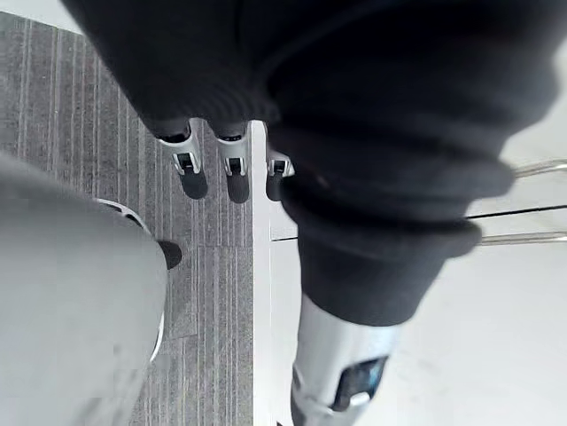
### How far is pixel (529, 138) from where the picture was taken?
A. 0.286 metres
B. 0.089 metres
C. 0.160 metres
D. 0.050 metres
A

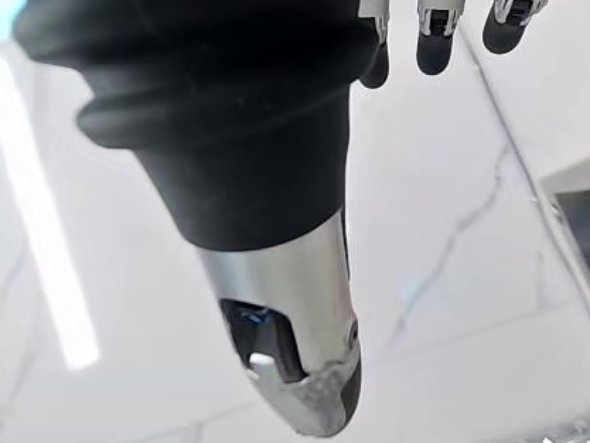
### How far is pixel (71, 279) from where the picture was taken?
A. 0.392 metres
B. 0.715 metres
B

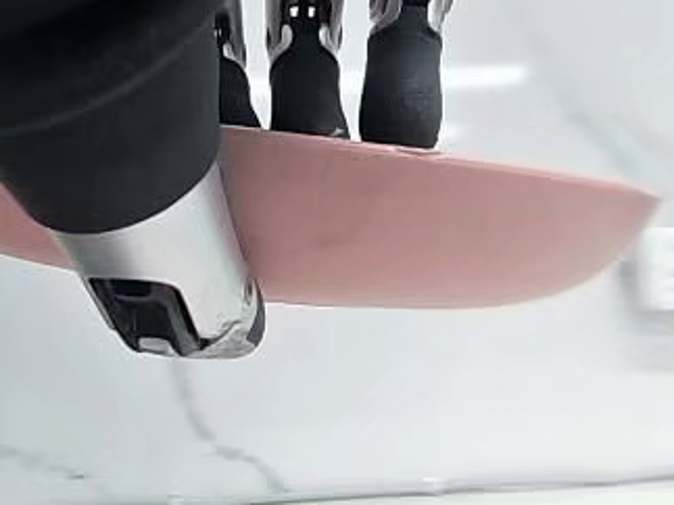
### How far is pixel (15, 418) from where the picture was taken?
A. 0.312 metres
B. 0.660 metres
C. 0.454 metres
C

